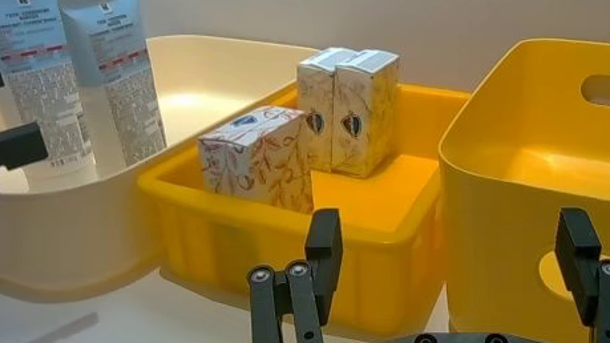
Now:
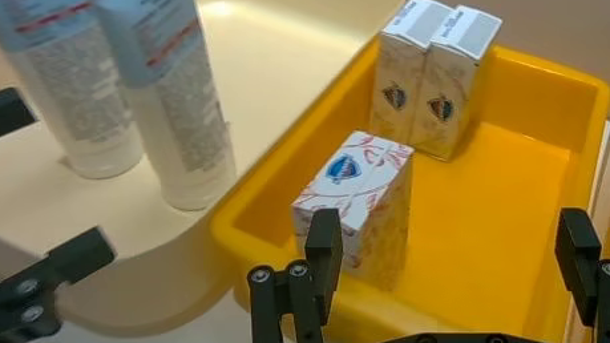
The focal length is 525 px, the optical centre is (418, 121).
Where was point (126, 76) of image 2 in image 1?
[81, 77]
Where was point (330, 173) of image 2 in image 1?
[233, 123]
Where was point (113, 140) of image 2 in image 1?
[70, 165]
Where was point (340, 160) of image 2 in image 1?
[244, 117]
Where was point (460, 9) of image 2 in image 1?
[364, 51]
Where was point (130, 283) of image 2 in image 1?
[63, 225]
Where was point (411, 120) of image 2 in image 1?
[330, 141]
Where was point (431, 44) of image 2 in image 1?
[336, 67]
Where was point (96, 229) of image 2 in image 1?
[35, 123]
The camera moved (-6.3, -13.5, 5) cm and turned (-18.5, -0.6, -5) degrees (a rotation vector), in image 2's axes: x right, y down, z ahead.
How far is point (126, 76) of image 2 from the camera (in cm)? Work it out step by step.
Match in image 1: (81, 77)
Lens distortion: small
Without the rotation = (81, 77) rotated by (18.5, 0.6, 5) degrees = (71, -137)
Shift in y = -137 - 76 = -213 px
Pixels from centre = -137 - 121 = -258 px
Depth = (focal length * move down - pixels from centre * move ahead) / shift = (525 * (-13.5) - (-258) * 5) / (-213) = (-7087.5 - (-1290)) / (-213) = -5797.5 / (-213) = 27.2 cm
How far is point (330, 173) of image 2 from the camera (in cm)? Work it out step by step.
Match in image 1: (233, 123)
Lens distortion: small
Without the rotation = (233, 123) rotated by (18.5, 0.6, 5) degrees = (237, -69)
Shift in y = -69 - 173 = -242 px
Pixels from centre = -69 - 121 = -190 px
Depth = (focal length * move down - pixels from centre * move ahead) / shift = (525 * (-13.5) - (-190) * 5) / (-242) = (-7087.5 - (-950)) / (-242) = -6137.5 / (-242) = 25.4 cm
